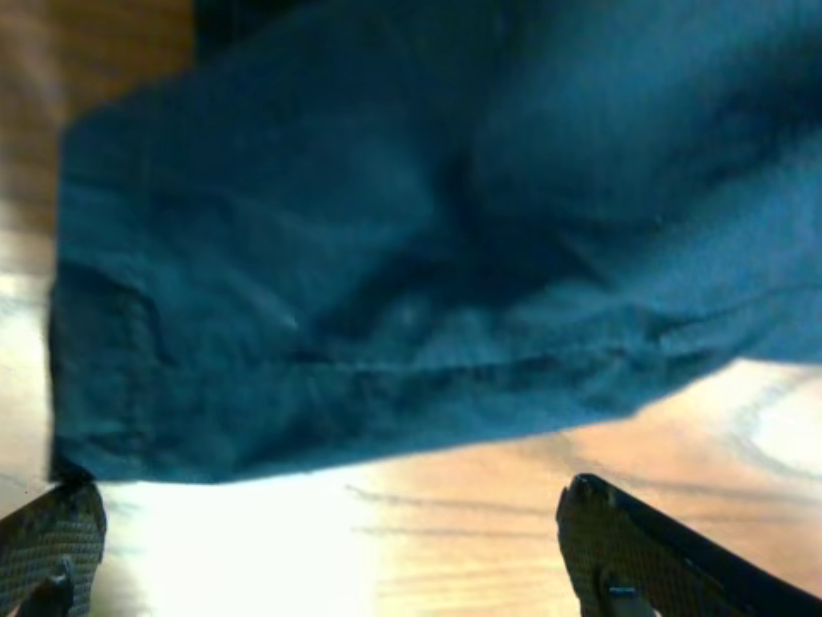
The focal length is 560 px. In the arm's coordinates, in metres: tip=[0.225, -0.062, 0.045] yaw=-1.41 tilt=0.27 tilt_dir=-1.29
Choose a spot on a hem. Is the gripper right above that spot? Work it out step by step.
Hem: at (293, 395)
Spot straight below the gripper: (271, 348)
Error right in the image ≈ 0.006 m
Error up in the image ≈ -0.015 m
Image right, in the arm's axes = (cos(yaw), sin(yaw)) = (cos(-1.41), sin(-1.41)) = (0.160, -0.987)
Image up, in the arm's axes = (-sin(yaw), cos(yaw)) = (0.987, 0.160)
Move = error right · image right + error up · image up = 0.006 · (0.160, -0.987) + (-0.015) · (0.987, 0.160) = (-0.014, -0.008) m
New position = tip + move = (0.225, -0.062) + (-0.014, -0.008) = (0.211, -0.070) m
Length of the move = √((-0.014)² + (-0.008)²) = 0.016 m
Lined up (within 0.02 m)? 0.016 < 0.02, so yes
